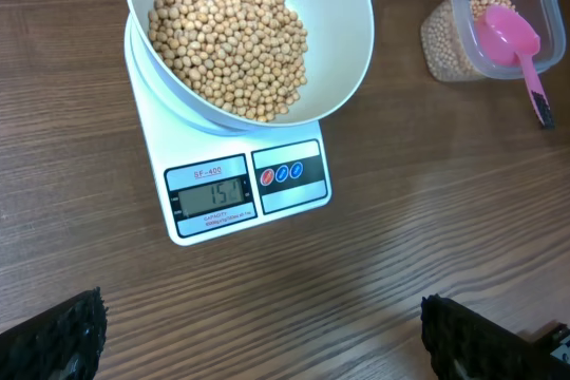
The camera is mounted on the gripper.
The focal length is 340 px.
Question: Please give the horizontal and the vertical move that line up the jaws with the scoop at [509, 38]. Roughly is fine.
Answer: 256 mm to the right, then 59 mm up.

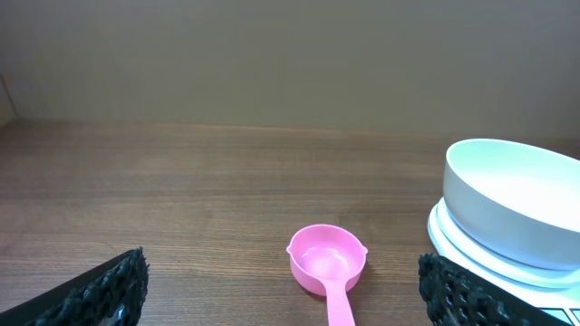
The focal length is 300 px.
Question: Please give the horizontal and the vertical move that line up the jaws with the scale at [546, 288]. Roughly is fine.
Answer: 236 mm to the right, then 149 mm down.

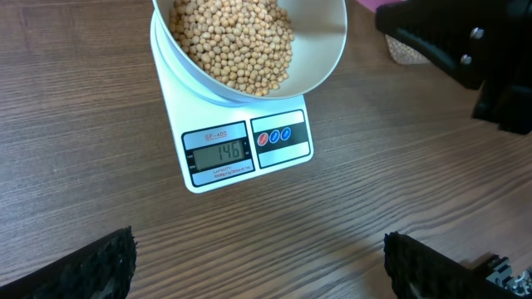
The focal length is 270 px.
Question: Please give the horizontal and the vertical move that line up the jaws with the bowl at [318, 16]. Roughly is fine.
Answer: 52 mm to the right, then 74 mm up.

